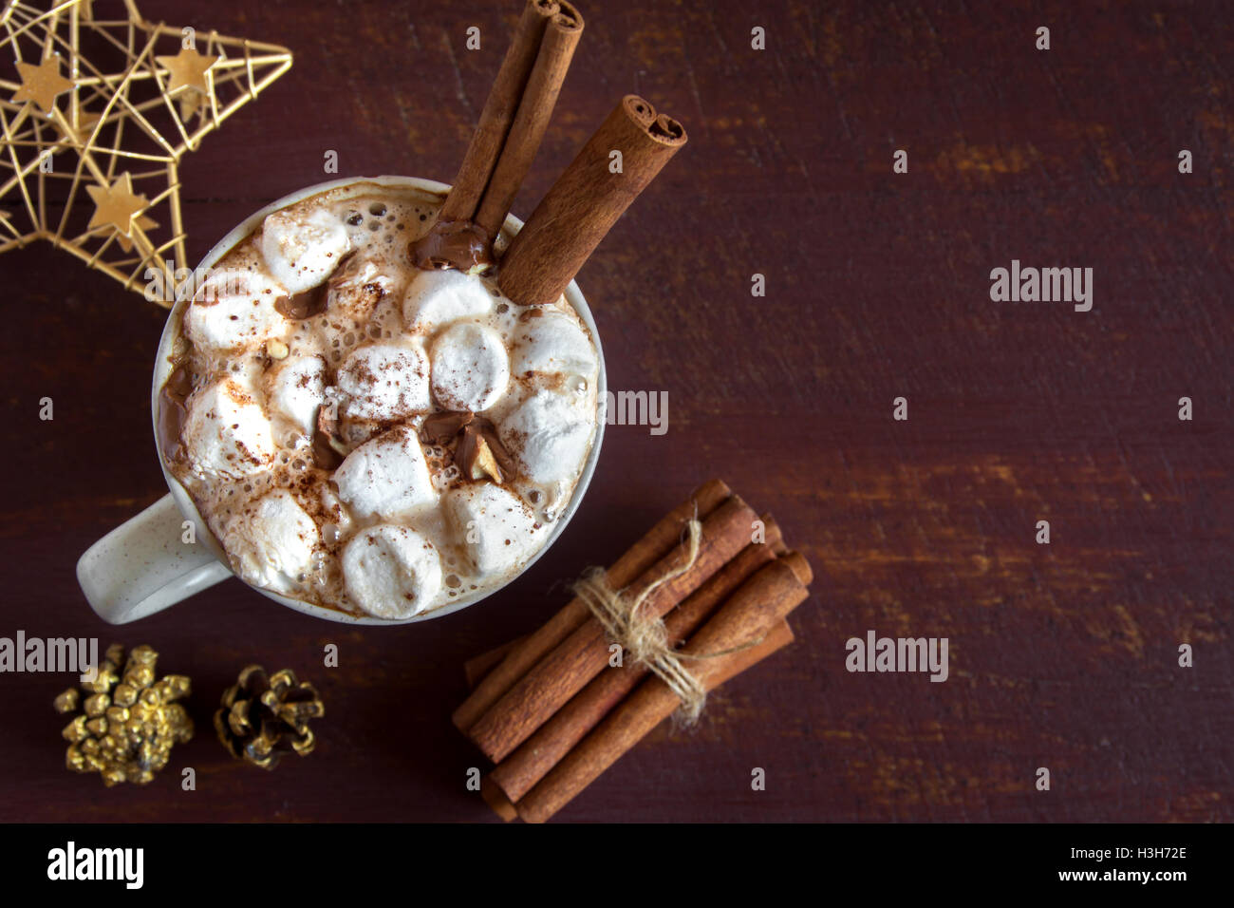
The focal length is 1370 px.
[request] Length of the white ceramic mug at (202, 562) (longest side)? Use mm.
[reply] 119mm
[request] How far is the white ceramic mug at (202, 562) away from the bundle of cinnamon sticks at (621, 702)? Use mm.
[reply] 97mm
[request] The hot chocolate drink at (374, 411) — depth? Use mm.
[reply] 267mm
